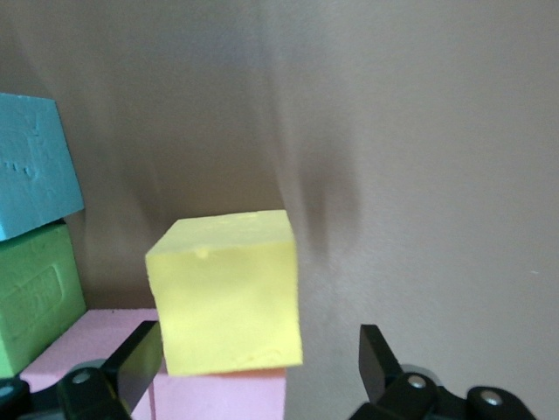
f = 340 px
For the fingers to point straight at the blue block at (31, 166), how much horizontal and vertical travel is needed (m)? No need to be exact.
left by 0.11; up by 0.08

